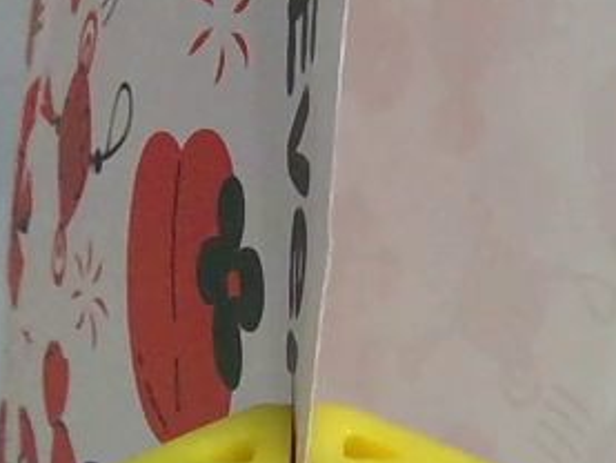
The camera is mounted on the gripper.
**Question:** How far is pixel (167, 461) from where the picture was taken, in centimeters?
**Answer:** It's roughly 8.0 cm from the lens.

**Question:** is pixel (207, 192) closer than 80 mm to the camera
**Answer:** No

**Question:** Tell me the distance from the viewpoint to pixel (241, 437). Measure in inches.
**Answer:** Estimated at 3.4 in.

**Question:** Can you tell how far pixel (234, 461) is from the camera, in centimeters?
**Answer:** 8.3 cm.

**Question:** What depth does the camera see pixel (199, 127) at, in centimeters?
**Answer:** 12.9 cm.

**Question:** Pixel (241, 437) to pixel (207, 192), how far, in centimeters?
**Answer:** Around 4.7 cm, point to point.

